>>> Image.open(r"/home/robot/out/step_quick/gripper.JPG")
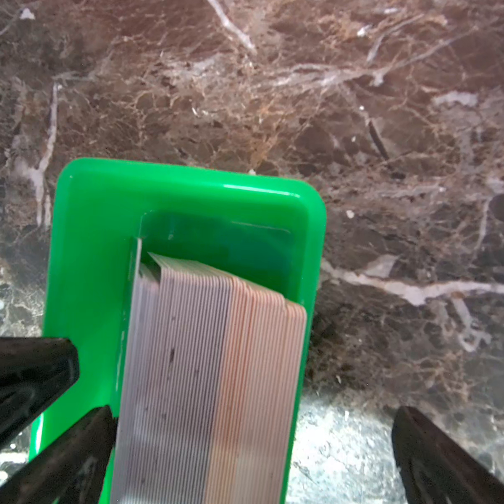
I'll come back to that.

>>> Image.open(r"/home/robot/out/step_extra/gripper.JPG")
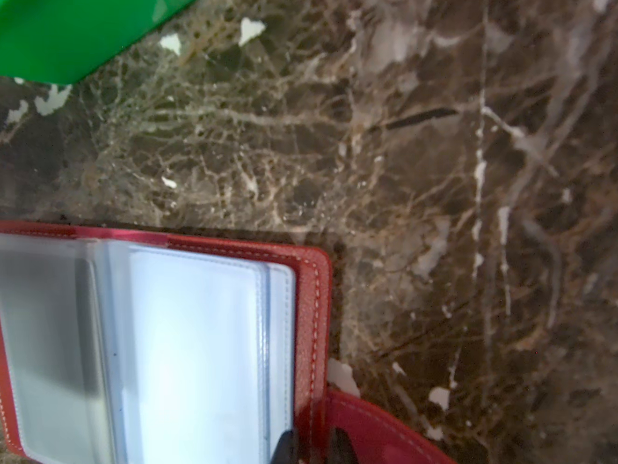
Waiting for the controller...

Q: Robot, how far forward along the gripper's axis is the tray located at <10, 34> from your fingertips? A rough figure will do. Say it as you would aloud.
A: four centimetres
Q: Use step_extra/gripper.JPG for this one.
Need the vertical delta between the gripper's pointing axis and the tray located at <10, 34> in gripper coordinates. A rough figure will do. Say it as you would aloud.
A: up by ten centimetres
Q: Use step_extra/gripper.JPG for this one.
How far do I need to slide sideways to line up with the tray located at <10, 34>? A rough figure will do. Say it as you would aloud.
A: left by eight centimetres
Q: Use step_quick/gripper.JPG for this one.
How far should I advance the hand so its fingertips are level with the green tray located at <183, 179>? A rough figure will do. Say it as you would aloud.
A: three centimetres
